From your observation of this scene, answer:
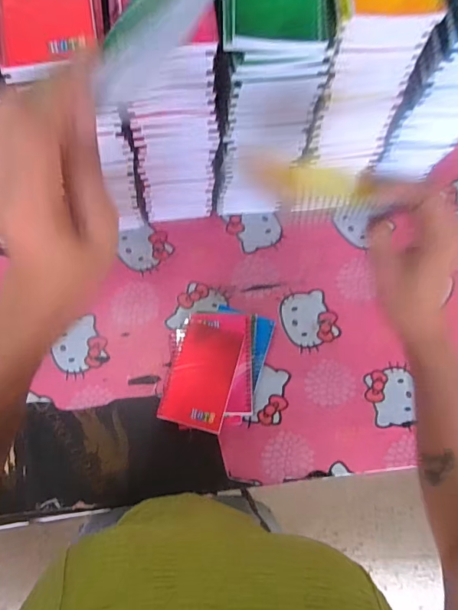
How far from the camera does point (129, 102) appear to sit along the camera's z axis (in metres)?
0.46

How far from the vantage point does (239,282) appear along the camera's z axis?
2.081 feet

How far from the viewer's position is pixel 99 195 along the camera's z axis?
24.4 centimetres

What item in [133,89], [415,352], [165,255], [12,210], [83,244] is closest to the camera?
[12,210]

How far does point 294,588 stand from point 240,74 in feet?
1.39

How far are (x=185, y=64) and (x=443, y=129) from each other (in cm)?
31.8

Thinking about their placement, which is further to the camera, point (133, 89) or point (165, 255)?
point (165, 255)

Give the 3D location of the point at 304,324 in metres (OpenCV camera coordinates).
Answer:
(0.103, 0.033, 0.626)

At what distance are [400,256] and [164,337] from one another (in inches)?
13.14

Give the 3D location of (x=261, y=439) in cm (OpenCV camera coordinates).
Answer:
(4.2, 18.1, 56.9)

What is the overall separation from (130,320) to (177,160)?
0.692ft

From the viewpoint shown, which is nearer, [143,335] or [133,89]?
[133,89]

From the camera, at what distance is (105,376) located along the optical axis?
58.3 centimetres

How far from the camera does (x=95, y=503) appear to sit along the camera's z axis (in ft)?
1.74

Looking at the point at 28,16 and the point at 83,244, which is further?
the point at 28,16

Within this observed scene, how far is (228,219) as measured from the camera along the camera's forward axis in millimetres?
671

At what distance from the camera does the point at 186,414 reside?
0.54 meters

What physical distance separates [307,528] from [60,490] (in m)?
1.06

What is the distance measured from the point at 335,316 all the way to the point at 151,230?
0.953 feet

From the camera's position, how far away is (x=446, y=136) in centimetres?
58.5

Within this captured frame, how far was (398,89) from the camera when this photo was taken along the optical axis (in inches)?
20.54

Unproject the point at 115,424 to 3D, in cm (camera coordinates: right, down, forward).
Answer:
(-15.2, 16.0, 56.4)

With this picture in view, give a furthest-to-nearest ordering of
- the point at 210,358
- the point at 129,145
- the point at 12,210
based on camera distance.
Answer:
1. the point at 210,358
2. the point at 129,145
3. the point at 12,210
